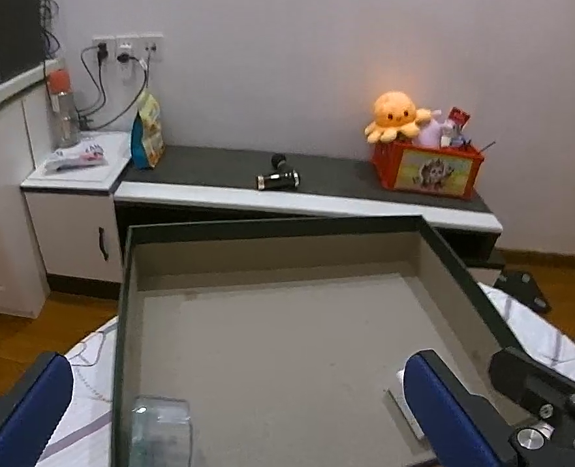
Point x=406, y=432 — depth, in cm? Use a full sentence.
Point x=406, y=432 is at a depth of 25.0 cm.
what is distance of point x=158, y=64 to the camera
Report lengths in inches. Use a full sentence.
Along the camera's viewing axis, point x=158, y=64 is 46.7 in out.
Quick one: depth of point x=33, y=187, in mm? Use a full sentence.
The depth of point x=33, y=187 is 986 mm.
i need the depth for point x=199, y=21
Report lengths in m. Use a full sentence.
The depth of point x=199, y=21 is 1.118 m.
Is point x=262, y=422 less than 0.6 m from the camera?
Yes
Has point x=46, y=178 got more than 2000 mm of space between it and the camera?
No
